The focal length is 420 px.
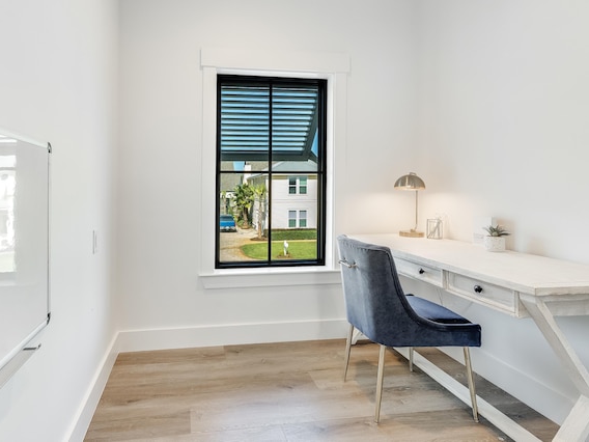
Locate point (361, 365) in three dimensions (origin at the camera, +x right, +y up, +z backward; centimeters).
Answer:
(44, -95, -274)

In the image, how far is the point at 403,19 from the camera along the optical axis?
3277 millimetres

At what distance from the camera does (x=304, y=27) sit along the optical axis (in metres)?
3.13

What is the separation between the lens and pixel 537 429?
6.52 feet

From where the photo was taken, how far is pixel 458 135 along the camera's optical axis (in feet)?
9.26

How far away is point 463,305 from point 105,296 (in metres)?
2.28

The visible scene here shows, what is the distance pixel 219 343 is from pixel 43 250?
1.94 metres

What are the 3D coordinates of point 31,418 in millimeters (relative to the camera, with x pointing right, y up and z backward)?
(-800, -601, -1267)

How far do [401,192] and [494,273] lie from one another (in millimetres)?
1685

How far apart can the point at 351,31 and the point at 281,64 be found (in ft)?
2.05

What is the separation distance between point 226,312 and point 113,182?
1208mm

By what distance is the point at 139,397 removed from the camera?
2.28 metres

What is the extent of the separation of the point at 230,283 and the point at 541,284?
82.1 inches

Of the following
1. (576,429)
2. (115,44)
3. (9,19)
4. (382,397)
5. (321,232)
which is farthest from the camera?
(321,232)

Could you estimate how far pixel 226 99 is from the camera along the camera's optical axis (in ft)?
10.4

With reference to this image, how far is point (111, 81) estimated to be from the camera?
262 cm

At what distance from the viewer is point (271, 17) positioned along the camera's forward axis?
307 centimetres

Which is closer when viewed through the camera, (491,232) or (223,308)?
(491,232)

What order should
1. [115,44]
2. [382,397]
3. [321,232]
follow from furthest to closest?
[321,232]
[115,44]
[382,397]

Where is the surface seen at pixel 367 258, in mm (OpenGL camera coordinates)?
(363, -188, -2066)

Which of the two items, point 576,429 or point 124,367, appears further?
point 124,367

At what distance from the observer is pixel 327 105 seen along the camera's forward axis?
10.8 ft

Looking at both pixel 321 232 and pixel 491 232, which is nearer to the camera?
pixel 491 232
